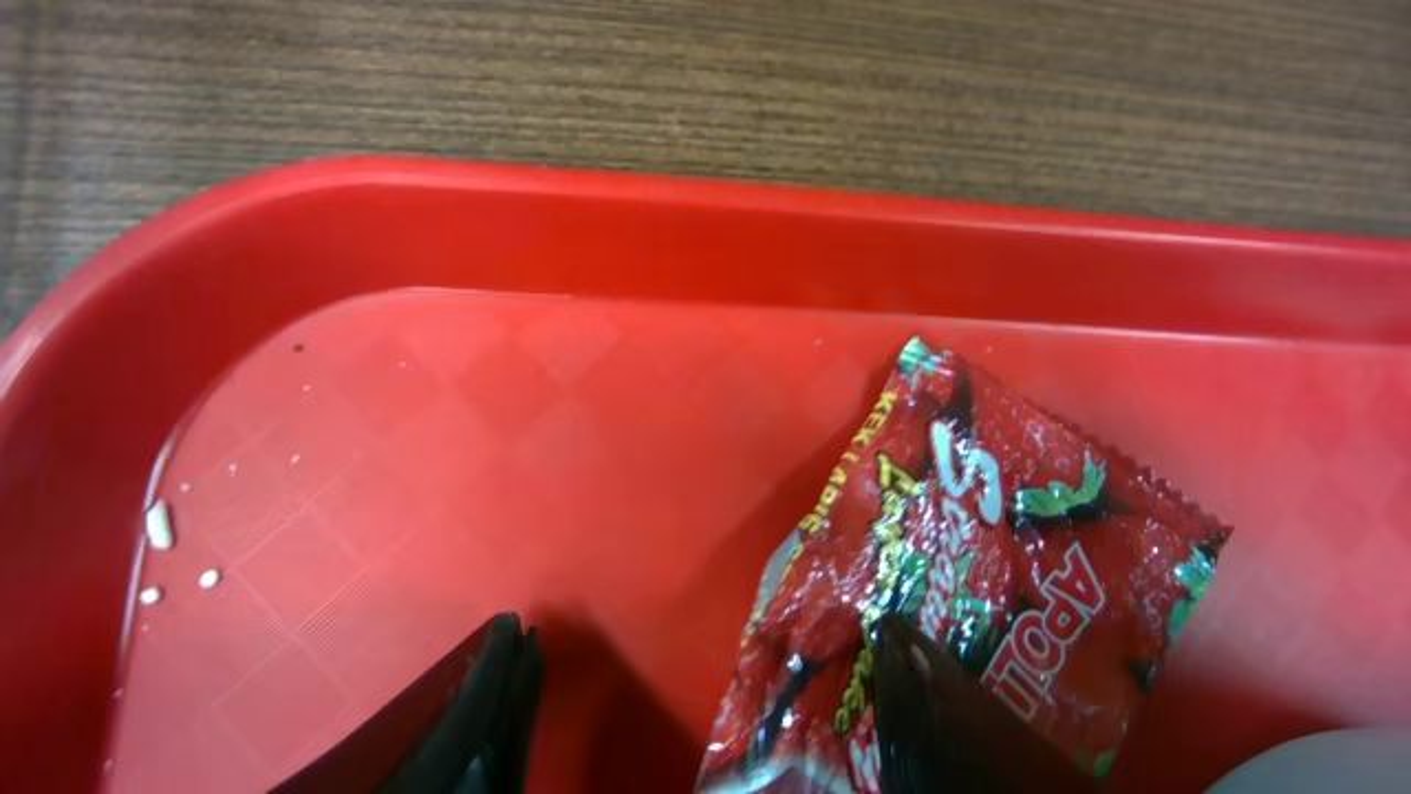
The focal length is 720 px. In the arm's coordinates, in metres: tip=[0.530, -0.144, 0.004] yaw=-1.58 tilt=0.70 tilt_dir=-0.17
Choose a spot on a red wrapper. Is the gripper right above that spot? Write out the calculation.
Red wrapper: pixel (993, 530)
Spot straight below the gripper: (687, 642)
Gap right in the image: about 0.041 m
Gap up in the image: about 0.016 m
Image right, in the arm's axes = (cos(yaw), sin(yaw)) = (cos(-1.58), sin(-1.58)) = (-0.009, -1.000)
Image up, in the arm's axes = (-sin(yaw), cos(yaw)) = (1.000, -0.009)
Move = gap right * image right + gap up * image up = 0.041 * (-0.009, -1.000) + 0.016 * (1.000, -0.009) = (0.016, -0.041) m
Goal = tip + move = (0.530, -0.144) + (0.016, -0.041) = (0.546, -0.185) m
Length of the move = sqrt(0.016^2 + (-0.041)^2) = 0.044 m
Lined up (within 0.02 m)? 0.044 >= 0.02, so no
